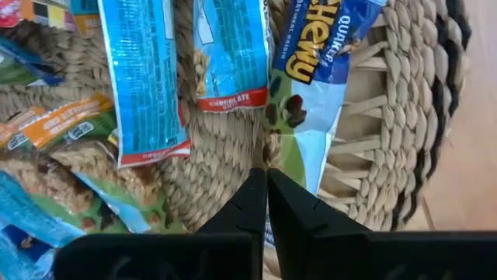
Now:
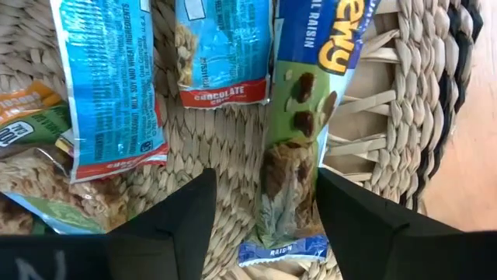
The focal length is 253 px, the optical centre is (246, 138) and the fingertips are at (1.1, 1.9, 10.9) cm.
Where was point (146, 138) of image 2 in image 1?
[171, 135]
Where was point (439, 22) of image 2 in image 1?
[426, 33]
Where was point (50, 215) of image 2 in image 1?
[104, 191]
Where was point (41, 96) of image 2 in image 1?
[100, 102]
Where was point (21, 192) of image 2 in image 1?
[85, 173]
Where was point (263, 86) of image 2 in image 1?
[265, 93]
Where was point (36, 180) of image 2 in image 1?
[95, 164]
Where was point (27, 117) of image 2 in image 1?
[90, 118]
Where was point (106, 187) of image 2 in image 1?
[143, 173]
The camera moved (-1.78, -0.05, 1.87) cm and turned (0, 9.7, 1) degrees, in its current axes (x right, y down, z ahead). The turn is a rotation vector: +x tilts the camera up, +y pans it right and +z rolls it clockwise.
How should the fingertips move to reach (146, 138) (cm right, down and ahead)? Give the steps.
Same point in image 1: (171, 135)
Lens distortion: small
Without the rotation = (171, 135) rotated by (0, -9.7, -1) degrees = (121, 137)
Shift in x = 121 - 146 = -25 px
Pixels from centre = 121 - 246 = -125 px
Depth = (focal length × move right - pixels from centre × move ahead) / shift = (253 × (-1.78) - (-125) × 1.87) / (-25) = (-450.34 - (-233.75)) / (-25) = -216.59 / (-25) = 8.7 cm
Right of the camera = (x - centre x) × depth / focal length = (146 - 246) × 8.7 / 253 = -3.4 cm
Down from the camera = (y - centre y) × depth / focal length = (138 - 138) × 8.7 / 253 = 0.0 cm
From the fingertips = (right, down, depth) - fingertips = (-3.4, 0.0, 8.7) - (1.1, 1.9, 10.9) = (-4.5, -1.9, -2.2) cm
Between the fingers? no
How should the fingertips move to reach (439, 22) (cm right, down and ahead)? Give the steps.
Same point in image 1: (426, 33)
Lens distortion: small
Without the rotation = (426, 33) rotated by (0, -9.7, -1) degrees = (366, 40)
Shift in x = 366 - 439 = -73 px
Pixels from centre = 366 - 246 = 120 px
Depth = (focal length × move right - pixels from centre × move ahead) / shift = (253 × (-1.78) - 120 × 1.87) / (-73) = (-450.34 - 224.4) / (-73) = -674.74 / (-73) = 9.2 cm
Right of the camera = (x - centre x) × depth / focal length = (439 - 246) × 9.2 / 253 = 7.0 cm
Down from the camera = (y - centre y) × depth / focal length = (22 - 138) × 9.2 / 253 = -4.2 cm
From the fingertips = (right, down, depth) - fingertips = (7.0, -4.2, 9.2) - (1.1, 1.9, 10.9) = (5.9, -6.1, -1.7) cm
Between the fingers? no
